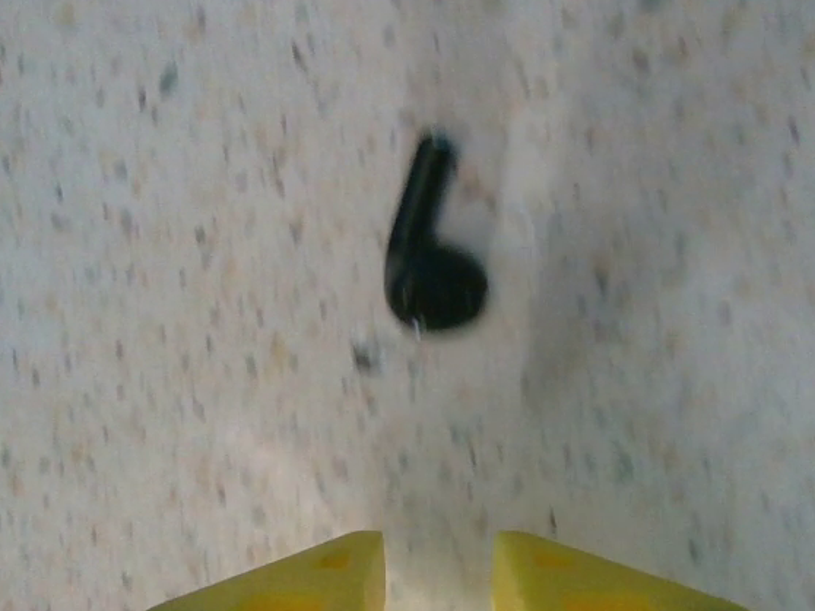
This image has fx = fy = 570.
What translation, sideways and vertical only, points the jaws at the single black earbud seen at [430, 256]? It may not be in the frame, in which case answer 'N/A'.
Answer: 0.1 centimeters left, 4.4 centimeters up
